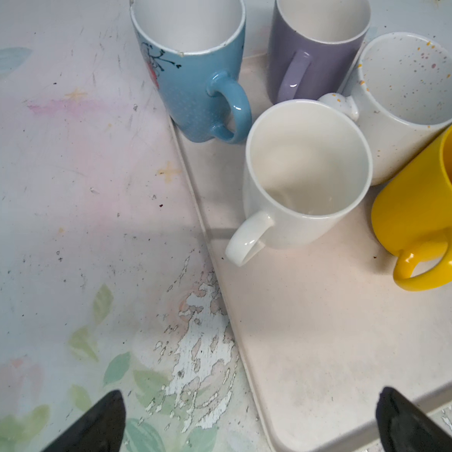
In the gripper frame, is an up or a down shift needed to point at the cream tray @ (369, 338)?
down
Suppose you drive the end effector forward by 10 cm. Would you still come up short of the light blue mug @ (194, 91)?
yes
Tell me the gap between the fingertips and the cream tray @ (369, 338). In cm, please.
approximately 18.0 cm
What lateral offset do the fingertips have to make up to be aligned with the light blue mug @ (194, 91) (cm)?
4.4 cm to the left
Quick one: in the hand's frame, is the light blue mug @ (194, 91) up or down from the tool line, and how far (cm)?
9.7 cm up
